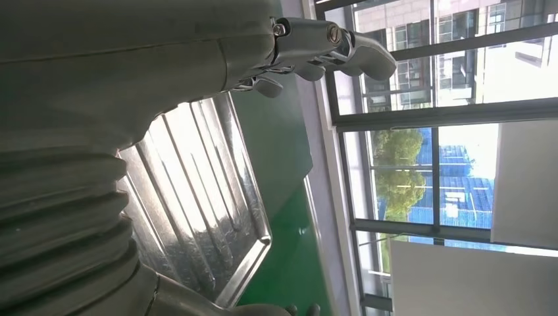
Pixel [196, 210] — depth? About 30.7cm
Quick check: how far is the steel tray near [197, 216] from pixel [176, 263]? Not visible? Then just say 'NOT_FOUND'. About 5.0cm
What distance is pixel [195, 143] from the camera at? About 30.3cm
